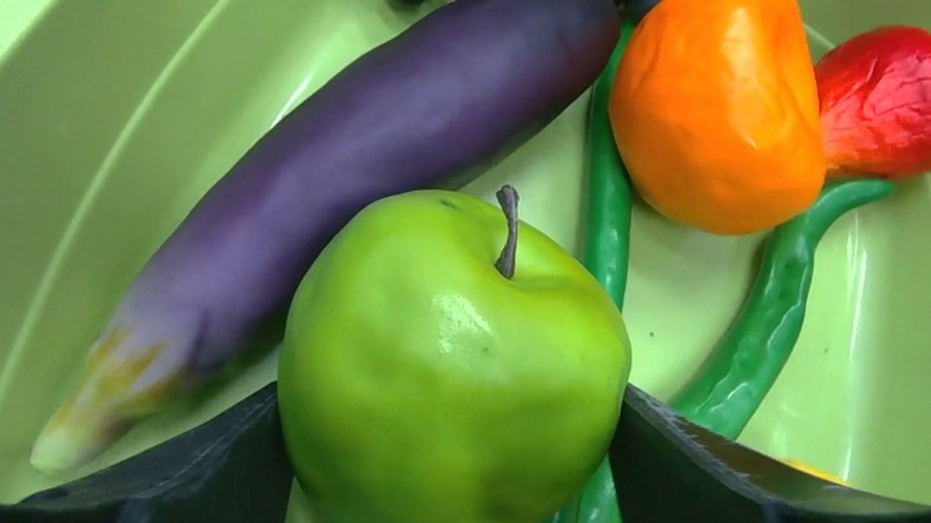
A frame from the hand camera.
To grasp the green apple, what opening width is needed in millimetres?
71 mm.
